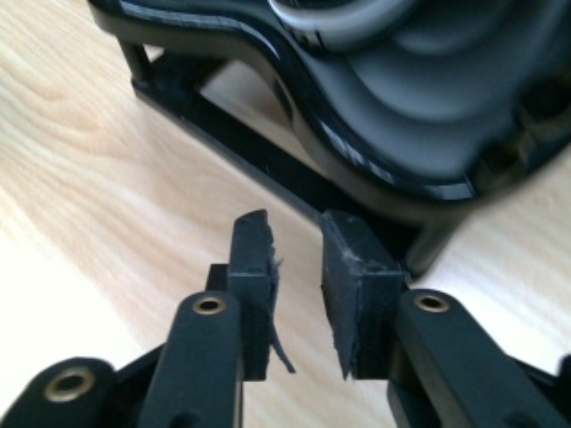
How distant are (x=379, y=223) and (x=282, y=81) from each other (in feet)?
0.37

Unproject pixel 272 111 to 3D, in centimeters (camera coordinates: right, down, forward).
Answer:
(-1.1, -8.1, 30.5)

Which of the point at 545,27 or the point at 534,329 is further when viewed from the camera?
the point at 534,329

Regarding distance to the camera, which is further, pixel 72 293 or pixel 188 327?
pixel 72 293

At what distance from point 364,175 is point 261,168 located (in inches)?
4.78

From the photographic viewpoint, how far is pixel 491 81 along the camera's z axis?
0.547 feet

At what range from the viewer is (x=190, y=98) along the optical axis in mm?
302

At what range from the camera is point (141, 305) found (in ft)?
0.78

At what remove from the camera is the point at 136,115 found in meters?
0.31

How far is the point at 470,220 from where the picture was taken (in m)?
0.26

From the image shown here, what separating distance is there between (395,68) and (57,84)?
291mm

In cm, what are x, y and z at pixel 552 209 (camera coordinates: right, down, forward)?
(17.7, -0.3, 26.7)

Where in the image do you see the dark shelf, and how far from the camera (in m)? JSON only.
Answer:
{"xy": [420, 98], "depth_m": 0.177}

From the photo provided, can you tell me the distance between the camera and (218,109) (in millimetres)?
297

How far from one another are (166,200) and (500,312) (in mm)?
225

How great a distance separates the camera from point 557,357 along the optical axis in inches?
8.85

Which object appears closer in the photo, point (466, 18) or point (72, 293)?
point (466, 18)

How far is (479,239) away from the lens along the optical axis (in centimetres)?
25.8
